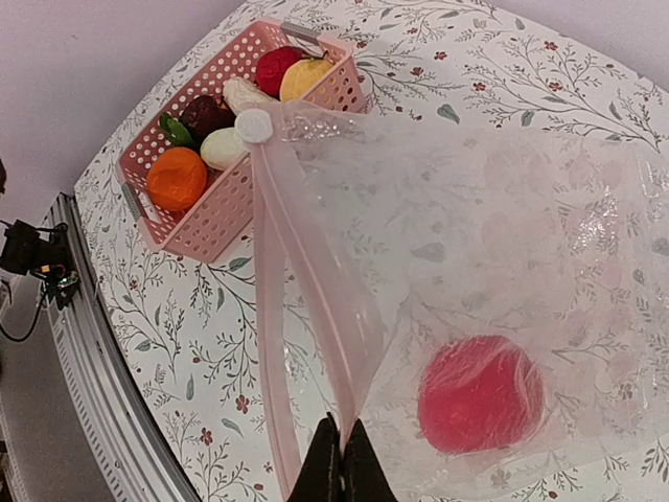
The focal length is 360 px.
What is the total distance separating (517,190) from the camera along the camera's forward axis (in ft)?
0.982

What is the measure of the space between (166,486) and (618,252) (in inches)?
20.94

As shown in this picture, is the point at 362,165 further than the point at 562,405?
Yes

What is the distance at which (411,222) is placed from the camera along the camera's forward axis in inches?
12.22

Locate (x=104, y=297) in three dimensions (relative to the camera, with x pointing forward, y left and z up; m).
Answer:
(0.459, 0.352, -0.074)

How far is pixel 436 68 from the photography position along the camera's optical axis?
0.383 meters

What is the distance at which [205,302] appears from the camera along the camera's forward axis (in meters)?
0.384

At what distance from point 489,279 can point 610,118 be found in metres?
0.233

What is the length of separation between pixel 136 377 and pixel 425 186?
0.411m

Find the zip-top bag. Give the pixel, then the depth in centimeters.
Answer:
[502,188], 30.4 centimeters

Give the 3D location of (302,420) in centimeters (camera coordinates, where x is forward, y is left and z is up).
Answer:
(30.1, 3.1, -15.8)

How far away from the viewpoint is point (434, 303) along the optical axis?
286mm

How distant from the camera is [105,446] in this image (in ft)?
1.211

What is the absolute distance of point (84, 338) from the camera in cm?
45.0

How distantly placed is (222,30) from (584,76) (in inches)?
25.55

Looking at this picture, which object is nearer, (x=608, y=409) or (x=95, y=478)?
(x=608, y=409)

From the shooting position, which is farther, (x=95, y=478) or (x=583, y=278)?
(x=95, y=478)

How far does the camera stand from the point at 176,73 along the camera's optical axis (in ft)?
2.000
